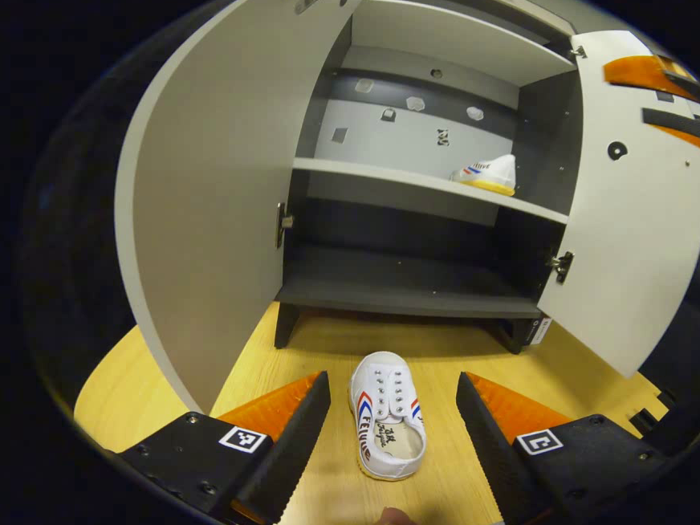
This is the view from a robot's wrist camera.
Prompt: Give the depth of the spot at (445, 176) relative to the camera.
Response: approx. 57.3 cm

Prompt: Distance of the bottom shelf seen at (404, 286) relative to the white shoe seen at (388, 417)?
Response: approx. 23.3 cm

Prompt: depth from camera for the wooden floor seen at (444, 355)
Response: approx. 40.7 cm

Prompt: Compare the depth of the bottom shelf seen at (404, 286) and the white shoe seen at (388, 417); which is closer to the camera?
Response: the white shoe

Prompt: Is the camera closer to the spot at (282, 298) than to the spot at (273, 343)? Reply YES or NO.
Response: YES

Prompt: Of the spot at (584, 409) and the spot at (524, 290), which sits deeper in the scene?
Response: the spot at (524, 290)

Prompt: Please tell me the depth of the spot at (490, 112) as seen from the camera.
Response: approx. 49.0 cm

Prompt: What's the length of the vector from the wooden floor seen at (444, 355) to the spot at (490, 112)?
Response: approx. 67.8 cm

